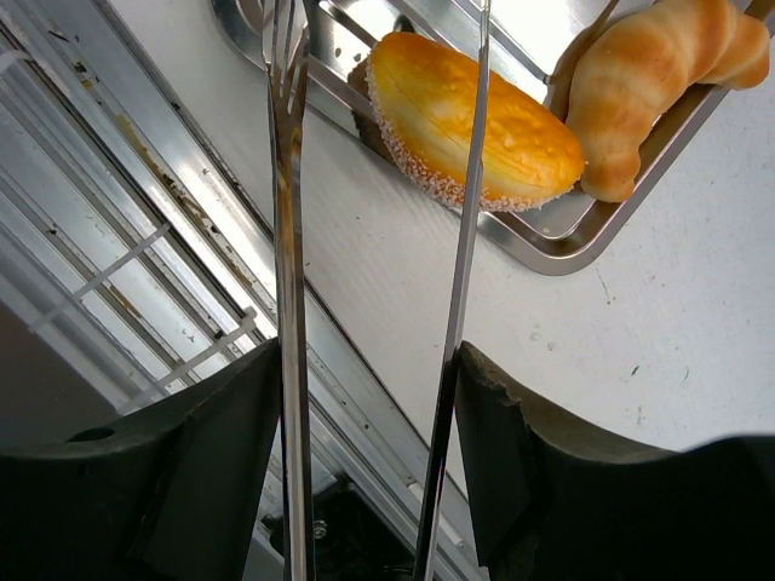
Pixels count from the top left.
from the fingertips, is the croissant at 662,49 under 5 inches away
no
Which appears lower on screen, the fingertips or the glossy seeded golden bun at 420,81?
the fingertips
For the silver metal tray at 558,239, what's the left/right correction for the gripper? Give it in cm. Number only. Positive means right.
11.1
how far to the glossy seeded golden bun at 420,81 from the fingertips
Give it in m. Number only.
0.118
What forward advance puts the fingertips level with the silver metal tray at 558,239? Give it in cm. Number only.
13.2
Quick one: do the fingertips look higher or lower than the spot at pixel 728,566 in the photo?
higher
